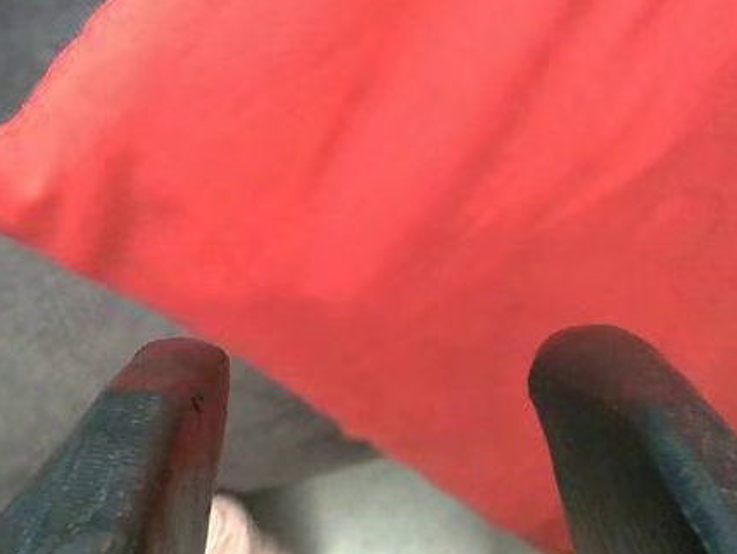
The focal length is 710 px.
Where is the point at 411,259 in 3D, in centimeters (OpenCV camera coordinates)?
(1.4, -0.5, 22.7)

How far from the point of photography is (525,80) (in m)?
0.203

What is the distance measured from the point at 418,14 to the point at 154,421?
0.155 m

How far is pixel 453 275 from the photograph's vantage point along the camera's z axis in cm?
23.2

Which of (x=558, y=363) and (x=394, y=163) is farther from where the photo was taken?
(x=394, y=163)

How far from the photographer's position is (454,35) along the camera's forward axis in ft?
0.645

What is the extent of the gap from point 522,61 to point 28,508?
0.582ft

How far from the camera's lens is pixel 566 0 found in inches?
7.62

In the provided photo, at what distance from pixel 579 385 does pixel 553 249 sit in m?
0.149

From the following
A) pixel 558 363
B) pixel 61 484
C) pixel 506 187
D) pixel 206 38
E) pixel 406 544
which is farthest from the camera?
pixel 406 544

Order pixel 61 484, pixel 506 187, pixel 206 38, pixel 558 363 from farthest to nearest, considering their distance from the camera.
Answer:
pixel 506 187
pixel 206 38
pixel 558 363
pixel 61 484

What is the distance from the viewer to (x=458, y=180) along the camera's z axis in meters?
0.215

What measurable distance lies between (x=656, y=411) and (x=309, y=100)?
0.150 m

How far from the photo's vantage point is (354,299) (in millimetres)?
232

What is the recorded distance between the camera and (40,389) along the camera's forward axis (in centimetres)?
38.6

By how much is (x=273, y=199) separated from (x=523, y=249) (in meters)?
0.082

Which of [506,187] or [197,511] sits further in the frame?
[506,187]

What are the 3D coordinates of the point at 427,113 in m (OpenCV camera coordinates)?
(0.016, -0.047, 0.205)

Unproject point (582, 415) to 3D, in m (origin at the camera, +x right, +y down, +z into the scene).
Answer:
(0.026, 0.017, 0.086)

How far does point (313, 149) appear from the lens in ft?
0.683

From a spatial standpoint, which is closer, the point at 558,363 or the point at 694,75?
the point at 558,363

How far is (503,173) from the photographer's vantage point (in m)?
0.216

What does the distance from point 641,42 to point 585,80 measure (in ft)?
0.055
